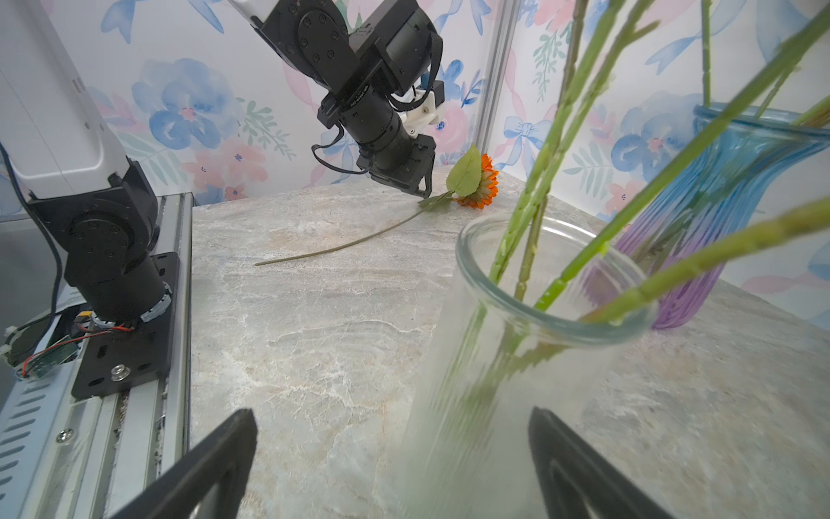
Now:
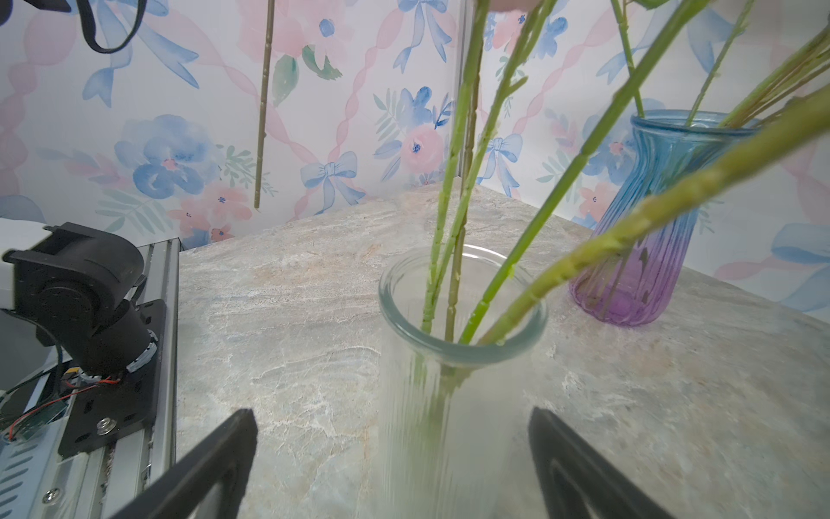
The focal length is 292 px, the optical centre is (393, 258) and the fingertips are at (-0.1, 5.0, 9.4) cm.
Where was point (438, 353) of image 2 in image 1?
[537, 324]
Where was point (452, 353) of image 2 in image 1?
[552, 326]
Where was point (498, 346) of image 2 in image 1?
[611, 326]
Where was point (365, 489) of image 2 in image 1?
[384, 462]
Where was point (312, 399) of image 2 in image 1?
[330, 367]
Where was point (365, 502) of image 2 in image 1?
[383, 475]
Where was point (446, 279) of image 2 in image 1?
[518, 252]
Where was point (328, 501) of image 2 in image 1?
[345, 470]
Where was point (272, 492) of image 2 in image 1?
[289, 456]
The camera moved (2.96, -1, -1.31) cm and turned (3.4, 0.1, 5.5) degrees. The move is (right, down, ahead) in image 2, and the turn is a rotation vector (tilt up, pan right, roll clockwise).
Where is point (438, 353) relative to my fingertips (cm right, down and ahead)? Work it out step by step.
In image 1: (537, 324)
Lens distortion: small
Corrected for the turn = (537, 324) rotated by (-3.4, -0.1, -5.5) degrees = (545, 328)
Parallax in x = 545 - 438 = 107 px
Pixels from centre = 545 - 393 = 152 px
Depth = (focal length * move right - pixels from centre * move ahead) / parallax = (292 * 2.96 - 152 * (-1.31)) / 107 = (864.32 - (-199.12)) / 107 = 1063.44 / 107 = 9.9 cm
Right of the camera: about 1.5 cm
Down from the camera: about 3.0 cm
Offset = (right, down, depth) - fingertips = (1.5, 3.0, 9.9) - (-0.1, 5.0, 9.4) = (1.6, -2.0, 0.5) cm
Would the fingertips close on that exact spot? maybe
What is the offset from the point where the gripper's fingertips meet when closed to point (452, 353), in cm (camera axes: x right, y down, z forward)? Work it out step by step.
In image 1: (552, 326)
Lens distortion: small
Corrected for the turn = (552, 326) rotated by (-3.4, -0.1, -5.5) degrees = (560, 329)
Parallax in x = 560 - 452 = 108 px
Pixels from centre = 560 - 393 = 167 px
Depth = (focal length * move right - pixels from centre * move ahead) / parallax = (292 * 2.96 - 167 * (-1.31)) / 108 = (864.32 - (-218.77)) / 108 = 1083.09 / 108 = 10.0 cm
Right of the camera: about 2.0 cm
Down from the camera: about 3.0 cm
Offset = (right, down, depth) - fingertips = (2.0, 3.0, 10.0) - (-0.1, 5.0, 9.4) = (2.1, -2.0, 0.6) cm
Would the fingertips close on that exact spot? maybe
